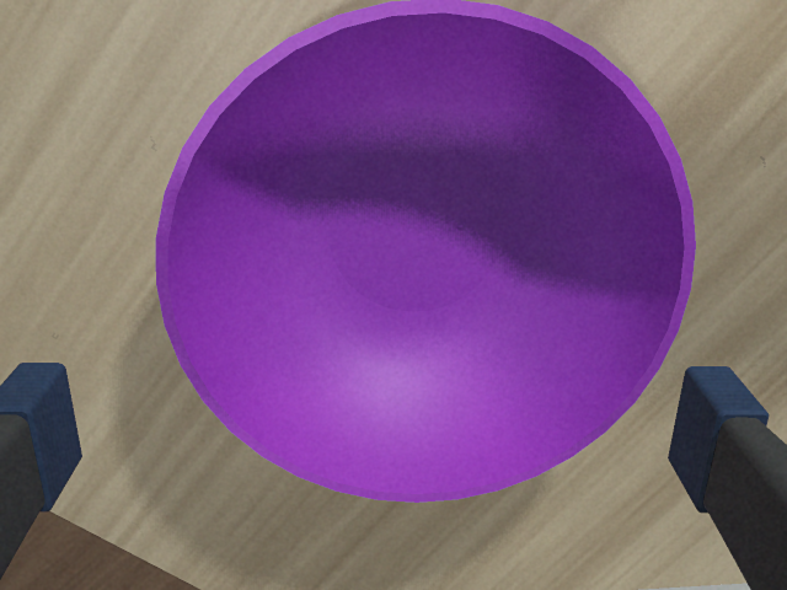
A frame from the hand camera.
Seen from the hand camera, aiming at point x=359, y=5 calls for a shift up.
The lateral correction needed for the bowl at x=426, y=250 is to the right.
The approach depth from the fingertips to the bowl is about 10.9 centimeters.
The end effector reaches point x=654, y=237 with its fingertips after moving 7.4 centimeters right, 0.3 centimeters up and 8.0 centimeters forward.
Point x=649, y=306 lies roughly 10.9 centimeters from the fingertips.
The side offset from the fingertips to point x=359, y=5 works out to 0.5 centimeters left.
